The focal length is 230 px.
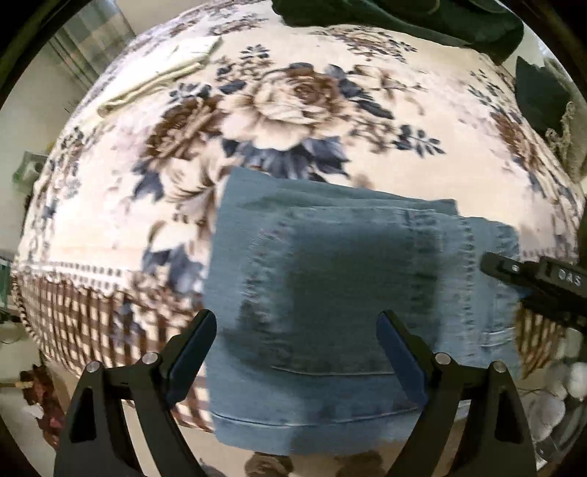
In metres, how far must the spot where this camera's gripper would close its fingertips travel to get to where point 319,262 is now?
0.052

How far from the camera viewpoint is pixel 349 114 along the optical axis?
26.2 cm

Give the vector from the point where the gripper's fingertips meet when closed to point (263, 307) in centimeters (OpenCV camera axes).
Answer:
(-2.3, 1.1, 3.5)

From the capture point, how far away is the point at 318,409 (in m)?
0.140

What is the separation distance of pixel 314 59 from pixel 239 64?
153 mm

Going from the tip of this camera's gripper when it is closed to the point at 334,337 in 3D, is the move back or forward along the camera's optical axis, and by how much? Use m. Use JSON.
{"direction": "forward", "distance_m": 0.024}

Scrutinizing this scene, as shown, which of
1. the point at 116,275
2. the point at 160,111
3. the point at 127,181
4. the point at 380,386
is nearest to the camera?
the point at 380,386

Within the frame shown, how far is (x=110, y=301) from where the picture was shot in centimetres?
21.8

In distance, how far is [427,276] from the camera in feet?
0.534

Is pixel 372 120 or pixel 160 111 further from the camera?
pixel 160 111

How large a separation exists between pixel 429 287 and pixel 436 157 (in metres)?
0.179

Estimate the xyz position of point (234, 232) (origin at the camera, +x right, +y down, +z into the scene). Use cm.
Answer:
(-5.1, -1.3, 18.6)

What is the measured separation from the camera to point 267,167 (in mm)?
249

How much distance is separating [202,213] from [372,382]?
23.9 centimetres

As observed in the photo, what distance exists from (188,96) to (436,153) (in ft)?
1.394

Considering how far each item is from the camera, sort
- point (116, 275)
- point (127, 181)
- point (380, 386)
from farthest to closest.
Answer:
1. point (127, 181)
2. point (116, 275)
3. point (380, 386)

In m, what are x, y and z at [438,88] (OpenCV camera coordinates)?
(0.267, -0.298, 0.274)

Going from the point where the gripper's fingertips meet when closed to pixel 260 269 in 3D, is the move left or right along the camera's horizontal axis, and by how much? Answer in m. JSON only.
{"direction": "left", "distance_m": 0.027}

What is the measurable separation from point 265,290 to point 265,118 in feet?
0.779

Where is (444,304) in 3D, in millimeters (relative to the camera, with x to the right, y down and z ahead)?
(126, 48, 156)

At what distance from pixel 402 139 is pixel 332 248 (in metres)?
0.192

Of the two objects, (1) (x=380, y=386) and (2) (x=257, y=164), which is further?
(2) (x=257, y=164)

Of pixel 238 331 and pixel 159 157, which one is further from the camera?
pixel 159 157

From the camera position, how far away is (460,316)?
15.1cm

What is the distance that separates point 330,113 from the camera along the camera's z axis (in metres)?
0.266

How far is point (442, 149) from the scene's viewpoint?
0.771 feet

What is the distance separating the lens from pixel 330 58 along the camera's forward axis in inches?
12.33
